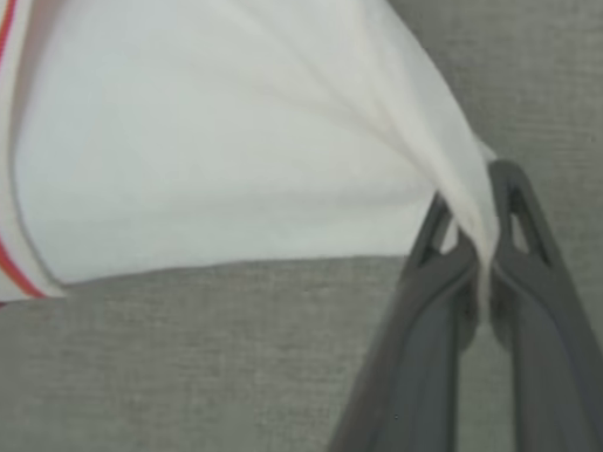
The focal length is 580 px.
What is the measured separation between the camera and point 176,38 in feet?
0.51

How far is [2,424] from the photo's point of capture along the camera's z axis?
207mm

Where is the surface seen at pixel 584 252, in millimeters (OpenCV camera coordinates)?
(81, 9, 155)

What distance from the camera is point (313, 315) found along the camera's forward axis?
0.18m

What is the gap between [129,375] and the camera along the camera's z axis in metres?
0.20

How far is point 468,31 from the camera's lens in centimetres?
16.8

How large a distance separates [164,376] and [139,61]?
9.2 cm

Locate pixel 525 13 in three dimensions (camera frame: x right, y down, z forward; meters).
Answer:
(0.068, -0.067, 0.163)

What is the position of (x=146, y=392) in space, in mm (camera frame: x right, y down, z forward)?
(-43, 47, 194)

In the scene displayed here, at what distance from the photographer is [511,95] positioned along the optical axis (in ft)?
0.54

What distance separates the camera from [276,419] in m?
0.18

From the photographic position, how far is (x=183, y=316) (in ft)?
0.62

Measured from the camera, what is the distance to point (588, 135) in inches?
6.14
